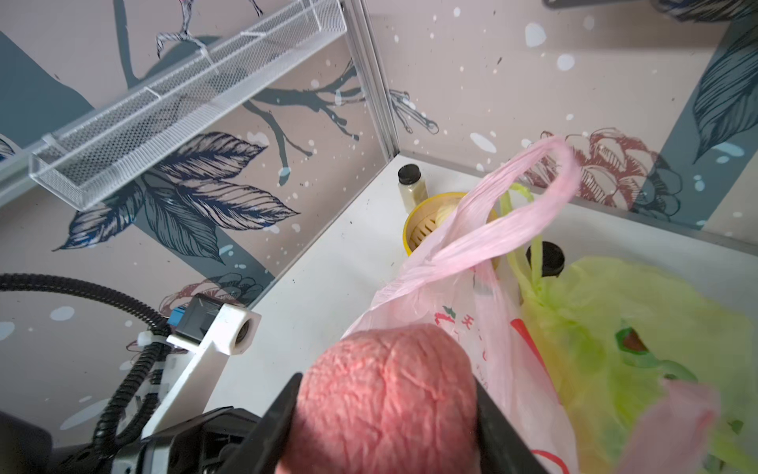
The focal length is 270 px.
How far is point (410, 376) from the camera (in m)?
0.073
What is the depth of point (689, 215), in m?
0.420
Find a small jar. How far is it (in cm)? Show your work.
Position in the image: (411, 185)
Endpoints: (406, 165), (417, 204)
Size in pixels = sqrt((417 - 406)^2 + (204 - 165)^2) = 41 px
Real size ≈ 7.5 cm
Depth = focal length * real size / size in pixels = 270 * 7.5 / 41 = 49.4 cm
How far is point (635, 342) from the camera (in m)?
0.194
